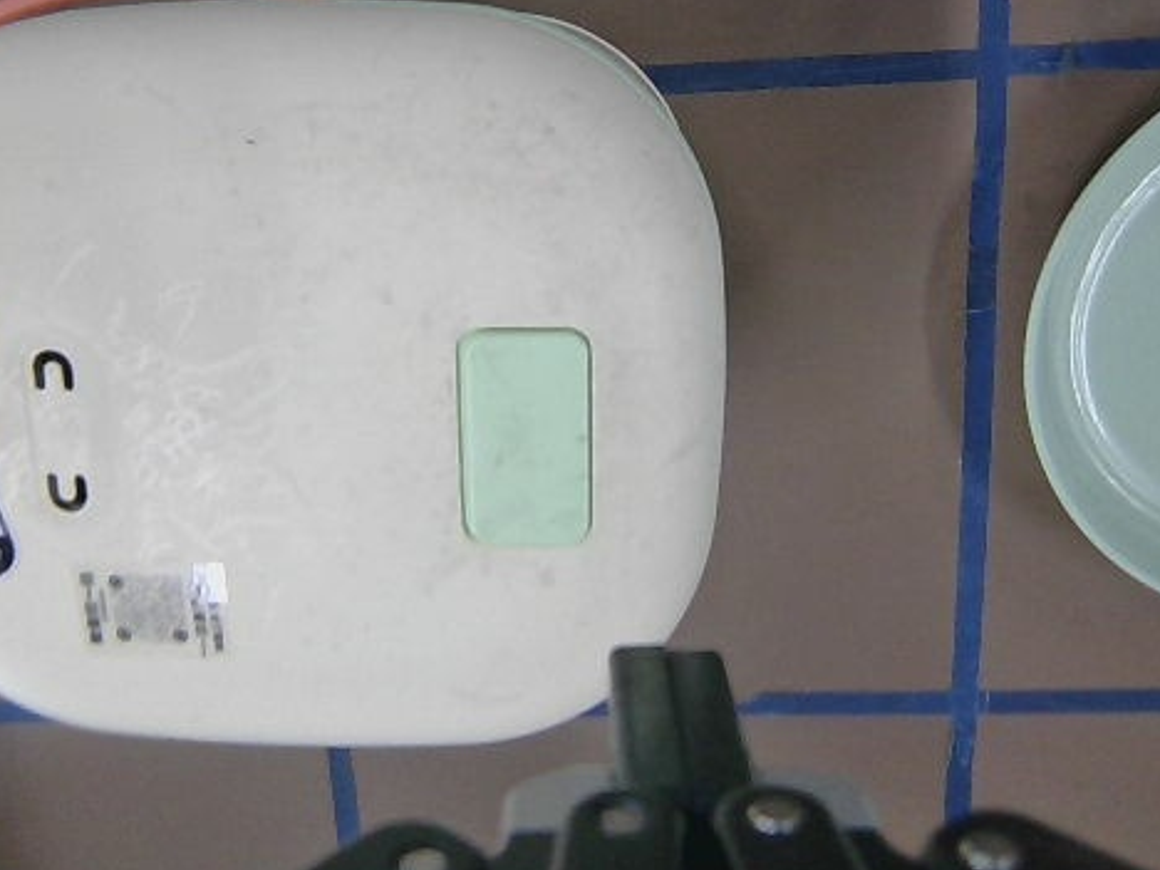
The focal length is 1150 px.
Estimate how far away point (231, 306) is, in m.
0.22
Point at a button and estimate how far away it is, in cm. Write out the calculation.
Location: (521, 377)
Opposite edges: (522, 329), (527, 545)
Size in pixels = sqrt((527 - 522)**2 + (545 - 329)**2) = 216 px
Actual size ~ 4.4 cm
Distance = focal length * actual size / size in pixels = 1150 * 4.4 / 216 = 23.4 cm
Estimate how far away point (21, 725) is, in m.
0.47
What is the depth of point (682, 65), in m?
0.38
